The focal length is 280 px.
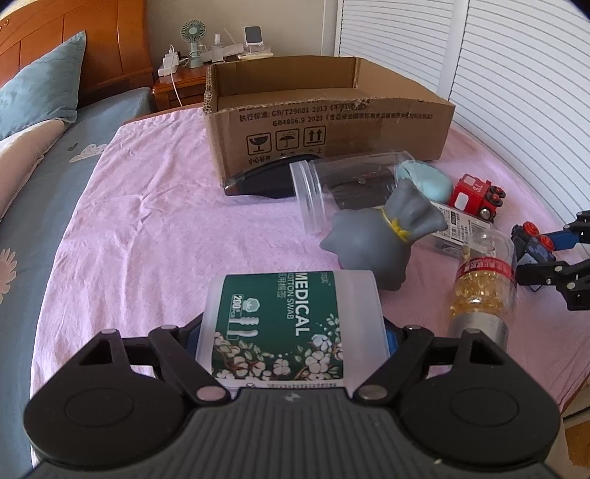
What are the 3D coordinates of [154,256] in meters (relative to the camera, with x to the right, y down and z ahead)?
(-0.105, 0.007, 0.193)

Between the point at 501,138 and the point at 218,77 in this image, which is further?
the point at 501,138

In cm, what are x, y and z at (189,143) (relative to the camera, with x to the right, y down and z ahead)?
(-12.6, -12.9, 30.5)

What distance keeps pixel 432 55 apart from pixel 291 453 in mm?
882

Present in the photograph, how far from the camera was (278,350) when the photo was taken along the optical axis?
10.2cm

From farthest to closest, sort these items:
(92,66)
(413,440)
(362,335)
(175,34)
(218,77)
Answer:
(175,34), (92,66), (218,77), (362,335), (413,440)

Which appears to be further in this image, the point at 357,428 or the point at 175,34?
the point at 175,34

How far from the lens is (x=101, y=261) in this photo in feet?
0.617

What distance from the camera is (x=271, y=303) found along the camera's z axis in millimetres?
117

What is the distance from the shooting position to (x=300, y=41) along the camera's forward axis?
1041 millimetres

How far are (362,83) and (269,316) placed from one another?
1.451 ft

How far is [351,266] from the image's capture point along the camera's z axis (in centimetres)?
16.6

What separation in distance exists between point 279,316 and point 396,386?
0.201 ft

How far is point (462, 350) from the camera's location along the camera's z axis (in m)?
0.074

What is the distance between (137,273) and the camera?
0.182 meters

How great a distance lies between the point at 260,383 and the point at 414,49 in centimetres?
93.4

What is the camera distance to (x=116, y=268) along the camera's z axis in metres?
0.185

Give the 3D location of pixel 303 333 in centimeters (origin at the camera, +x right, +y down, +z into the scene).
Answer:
(0.5, 3.4, 10.6)

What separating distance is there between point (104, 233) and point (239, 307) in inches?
6.85

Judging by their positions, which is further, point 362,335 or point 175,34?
point 175,34

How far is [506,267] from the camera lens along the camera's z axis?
0.429ft

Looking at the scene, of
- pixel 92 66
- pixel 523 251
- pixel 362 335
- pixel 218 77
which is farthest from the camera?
pixel 92 66

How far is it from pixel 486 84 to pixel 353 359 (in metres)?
0.668
